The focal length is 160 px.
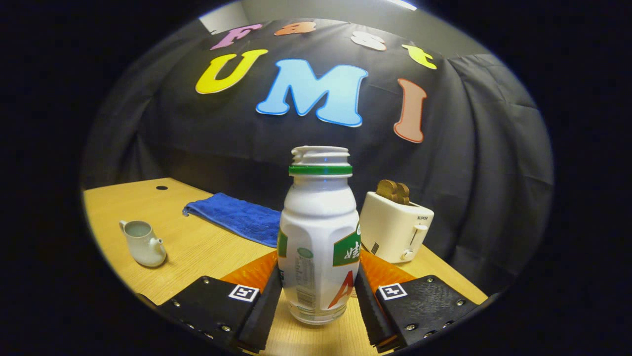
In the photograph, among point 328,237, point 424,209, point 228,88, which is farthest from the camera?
point 228,88

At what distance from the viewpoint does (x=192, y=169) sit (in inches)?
19.66

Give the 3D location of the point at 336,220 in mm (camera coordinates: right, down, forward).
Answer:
(10, 23, 79)

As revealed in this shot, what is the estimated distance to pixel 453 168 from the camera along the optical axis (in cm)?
45.9

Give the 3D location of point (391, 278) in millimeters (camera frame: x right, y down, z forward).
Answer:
(48, 71, 76)

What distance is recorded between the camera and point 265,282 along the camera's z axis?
0.077 meters

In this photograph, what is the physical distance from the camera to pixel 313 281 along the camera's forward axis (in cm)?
7.7

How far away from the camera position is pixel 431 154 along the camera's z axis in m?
0.494

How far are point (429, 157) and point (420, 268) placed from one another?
1.478 feet

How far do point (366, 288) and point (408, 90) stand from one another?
700mm

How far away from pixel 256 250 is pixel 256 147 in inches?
13.92

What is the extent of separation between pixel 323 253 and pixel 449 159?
0.673 metres

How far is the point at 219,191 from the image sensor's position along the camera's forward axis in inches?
20.23

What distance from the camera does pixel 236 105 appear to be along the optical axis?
45.2 centimetres

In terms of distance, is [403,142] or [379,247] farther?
[403,142]

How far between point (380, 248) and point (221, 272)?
0.333 metres

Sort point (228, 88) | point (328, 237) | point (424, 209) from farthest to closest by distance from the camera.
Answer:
point (228, 88) > point (424, 209) > point (328, 237)

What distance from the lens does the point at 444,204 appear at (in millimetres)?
472

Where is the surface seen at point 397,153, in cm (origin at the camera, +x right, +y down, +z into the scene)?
(27.5, -11.2, 49.0)

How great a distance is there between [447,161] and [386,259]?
0.497 metres

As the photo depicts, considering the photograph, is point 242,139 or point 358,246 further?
point 242,139

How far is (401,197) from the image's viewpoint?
1.175ft
